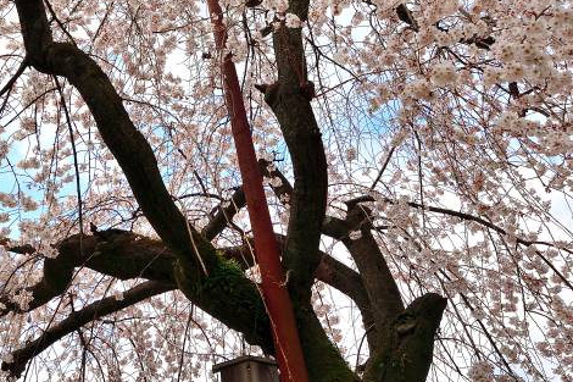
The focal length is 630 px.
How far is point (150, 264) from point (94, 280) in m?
2.06

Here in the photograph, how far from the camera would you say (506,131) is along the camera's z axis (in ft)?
10.8

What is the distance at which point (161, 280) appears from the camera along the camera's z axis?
3736 mm

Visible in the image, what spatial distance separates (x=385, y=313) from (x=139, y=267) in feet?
4.79

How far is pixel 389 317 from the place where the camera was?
3.85 metres

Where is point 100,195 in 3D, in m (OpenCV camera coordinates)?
(-1.55, 0.04, 5.08)

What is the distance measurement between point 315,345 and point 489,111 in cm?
175

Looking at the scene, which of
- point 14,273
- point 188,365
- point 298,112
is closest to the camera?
point 298,112

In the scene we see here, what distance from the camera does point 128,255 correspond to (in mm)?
3653

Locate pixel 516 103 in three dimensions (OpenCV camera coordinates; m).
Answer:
(1.14, -0.46, 3.33)

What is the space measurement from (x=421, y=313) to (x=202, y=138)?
78.2 inches

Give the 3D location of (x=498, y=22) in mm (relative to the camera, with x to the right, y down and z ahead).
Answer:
(1006, -820, 3109)

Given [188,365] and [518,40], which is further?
[188,365]

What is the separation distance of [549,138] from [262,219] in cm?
134

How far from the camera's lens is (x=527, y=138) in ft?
10.9

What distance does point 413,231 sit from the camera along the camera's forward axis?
167 inches

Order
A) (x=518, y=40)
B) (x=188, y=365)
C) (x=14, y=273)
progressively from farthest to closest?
(x=188, y=365) > (x=14, y=273) > (x=518, y=40)

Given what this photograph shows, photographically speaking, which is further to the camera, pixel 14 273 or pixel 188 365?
pixel 188 365

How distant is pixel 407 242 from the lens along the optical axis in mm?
4621

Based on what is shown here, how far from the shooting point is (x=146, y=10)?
395cm

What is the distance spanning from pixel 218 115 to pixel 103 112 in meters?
1.66

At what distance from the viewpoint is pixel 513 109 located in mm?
3307

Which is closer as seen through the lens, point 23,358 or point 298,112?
point 298,112
